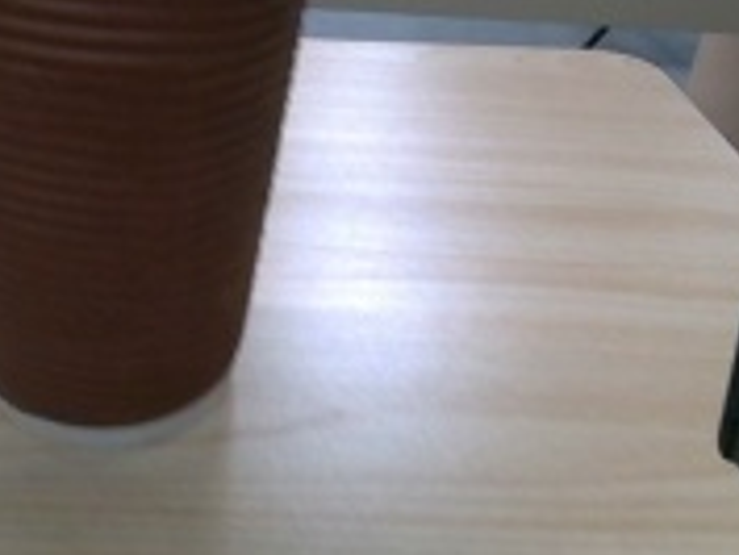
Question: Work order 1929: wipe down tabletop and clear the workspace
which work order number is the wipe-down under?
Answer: Work order 1929

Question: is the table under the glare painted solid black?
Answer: No, it has a pale wood-grain surface.

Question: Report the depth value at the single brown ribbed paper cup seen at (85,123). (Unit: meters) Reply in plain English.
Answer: Looks like 0.137 m.

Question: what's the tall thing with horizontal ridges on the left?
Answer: A ribbed paper cup

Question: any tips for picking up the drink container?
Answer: Grip it gently around the side and keep it upright, since it could crush or spill.

